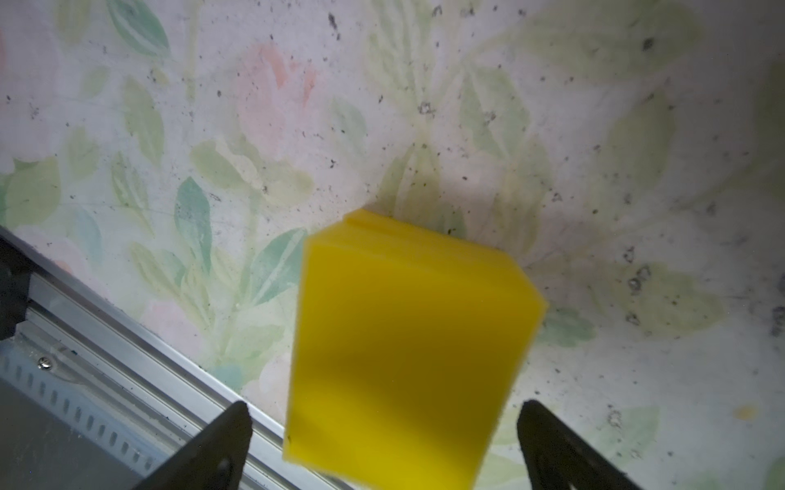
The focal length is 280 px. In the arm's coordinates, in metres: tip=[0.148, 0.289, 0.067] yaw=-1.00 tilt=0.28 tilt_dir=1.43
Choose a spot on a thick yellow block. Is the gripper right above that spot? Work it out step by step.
Thick yellow block: pixel (408, 357)
Spot straight below the gripper: (381, 416)
Gap right in the image: about 0.008 m
Gap up in the image: about 0.024 m
Image right, in the arm's axes = (cos(yaw), sin(yaw)) = (cos(-1.00), sin(-1.00)) = (0.540, -0.841)
Image up, in the arm's axes = (-sin(yaw), cos(yaw)) = (0.841, 0.540)
Move = gap right * image right + gap up * image up = 0.008 * (0.540, -0.841) + 0.024 * (0.841, 0.540) = (0.025, 0.006) m
New position = tip + move = (0.148, 0.289) + (0.025, 0.006) = (0.173, 0.295) m
Length of the move = sqrt(0.025^2 + 0.006^2) = 0.026 m
Lined up (within 0.02 m)? 0.026 >= 0.02, so no
